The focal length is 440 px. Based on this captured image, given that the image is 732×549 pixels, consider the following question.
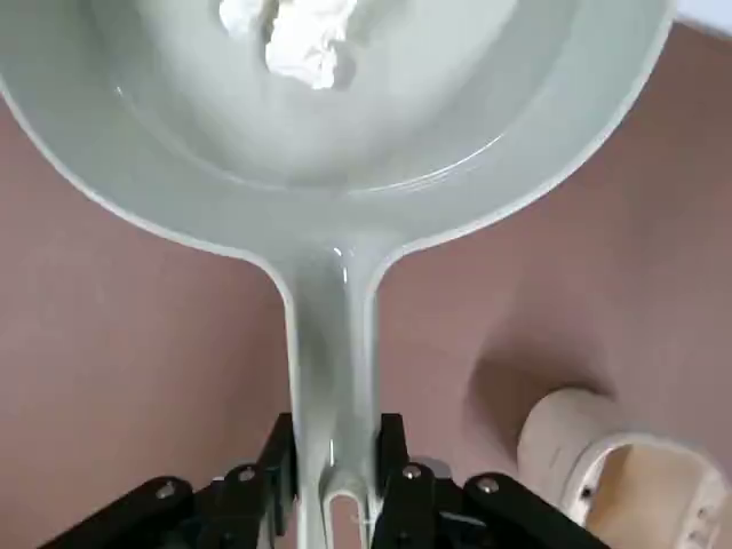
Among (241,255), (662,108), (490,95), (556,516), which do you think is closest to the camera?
(556,516)

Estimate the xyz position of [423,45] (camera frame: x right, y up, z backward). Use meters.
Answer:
(0.023, 0.095, -0.180)

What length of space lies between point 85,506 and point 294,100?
0.539 metres

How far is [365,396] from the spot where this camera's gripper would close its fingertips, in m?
0.022

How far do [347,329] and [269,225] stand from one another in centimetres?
5.3

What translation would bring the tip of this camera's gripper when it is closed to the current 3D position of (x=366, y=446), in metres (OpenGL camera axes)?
(0.008, 0.000, 0.014)

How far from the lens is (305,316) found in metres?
0.147

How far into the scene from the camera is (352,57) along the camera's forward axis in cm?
18.5

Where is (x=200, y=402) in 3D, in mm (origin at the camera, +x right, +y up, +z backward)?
(-184, -139, -487)

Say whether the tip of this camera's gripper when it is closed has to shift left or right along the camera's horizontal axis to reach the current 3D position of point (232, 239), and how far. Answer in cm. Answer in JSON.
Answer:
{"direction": "left", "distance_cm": 3.8}

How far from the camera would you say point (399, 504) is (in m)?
0.093

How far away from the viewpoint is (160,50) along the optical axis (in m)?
0.182

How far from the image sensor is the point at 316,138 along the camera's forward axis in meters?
0.189

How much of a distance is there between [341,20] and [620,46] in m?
0.105

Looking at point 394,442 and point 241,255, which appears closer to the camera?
point 394,442

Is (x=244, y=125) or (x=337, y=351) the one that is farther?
(x=244, y=125)

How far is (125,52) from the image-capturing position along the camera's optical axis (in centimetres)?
18.0

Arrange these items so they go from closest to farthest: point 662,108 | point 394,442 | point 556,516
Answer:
1. point 556,516
2. point 394,442
3. point 662,108

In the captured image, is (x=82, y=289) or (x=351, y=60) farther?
(x=82, y=289)

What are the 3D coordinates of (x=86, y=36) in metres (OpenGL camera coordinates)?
(-0.110, 0.094, -0.172)

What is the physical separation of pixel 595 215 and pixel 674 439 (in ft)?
0.744

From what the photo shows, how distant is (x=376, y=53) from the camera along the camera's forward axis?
183 mm

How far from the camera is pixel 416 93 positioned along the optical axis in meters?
0.185

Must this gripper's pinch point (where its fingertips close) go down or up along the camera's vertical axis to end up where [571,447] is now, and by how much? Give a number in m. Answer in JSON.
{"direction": "down", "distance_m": 0.095}

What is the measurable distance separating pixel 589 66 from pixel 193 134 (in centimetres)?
15.5

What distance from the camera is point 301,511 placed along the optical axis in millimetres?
139

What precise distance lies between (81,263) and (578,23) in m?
0.496
